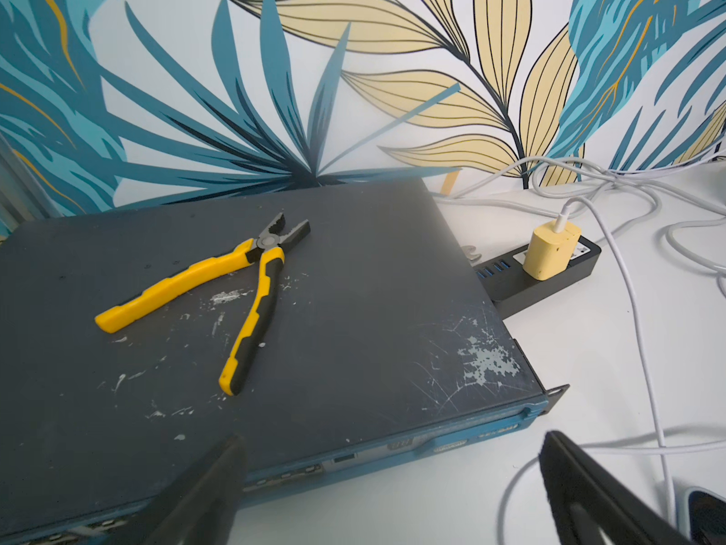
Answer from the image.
the black power strip depth along approach from the fingertips: 7.4 inches.
distance from fingertips to the yellow charger: 9.4 inches.
the black power strip left/right from fingers: 4.6 inches to the right.
